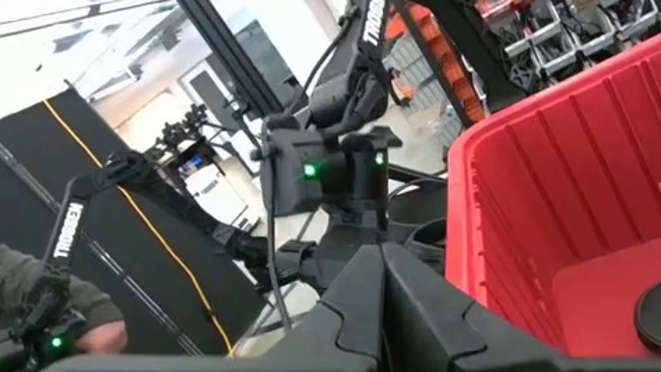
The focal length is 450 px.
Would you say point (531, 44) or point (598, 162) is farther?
point (531, 44)

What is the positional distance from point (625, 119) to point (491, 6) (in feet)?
7.328

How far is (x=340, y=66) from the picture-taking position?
467 millimetres

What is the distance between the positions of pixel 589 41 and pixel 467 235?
2375mm

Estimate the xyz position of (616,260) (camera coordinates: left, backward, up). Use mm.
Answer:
(-290, -450, -76)

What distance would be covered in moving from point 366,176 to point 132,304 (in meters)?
2.528

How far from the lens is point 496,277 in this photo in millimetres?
306

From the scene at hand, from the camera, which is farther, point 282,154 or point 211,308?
point 211,308

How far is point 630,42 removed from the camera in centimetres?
217.8

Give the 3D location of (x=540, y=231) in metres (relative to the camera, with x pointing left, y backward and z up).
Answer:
(-0.217, -0.464, -0.047)

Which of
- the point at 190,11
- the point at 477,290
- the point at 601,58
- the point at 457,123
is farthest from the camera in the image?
the point at 457,123

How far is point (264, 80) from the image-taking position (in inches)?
30.57

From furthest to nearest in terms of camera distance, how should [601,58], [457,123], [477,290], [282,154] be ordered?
[457,123] → [601,58] → [282,154] → [477,290]

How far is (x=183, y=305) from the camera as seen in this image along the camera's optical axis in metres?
2.791

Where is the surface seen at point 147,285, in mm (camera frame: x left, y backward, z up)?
(1083, -2668, -592)

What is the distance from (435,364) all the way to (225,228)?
2.991 ft

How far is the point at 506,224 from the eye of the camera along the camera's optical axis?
0.427 meters

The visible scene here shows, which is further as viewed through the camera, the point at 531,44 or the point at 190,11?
the point at 531,44

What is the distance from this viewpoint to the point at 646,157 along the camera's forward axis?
410 millimetres

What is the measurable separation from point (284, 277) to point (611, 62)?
382 millimetres

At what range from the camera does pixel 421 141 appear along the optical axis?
3.786m

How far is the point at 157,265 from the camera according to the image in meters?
2.743

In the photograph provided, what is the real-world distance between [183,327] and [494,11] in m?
2.533
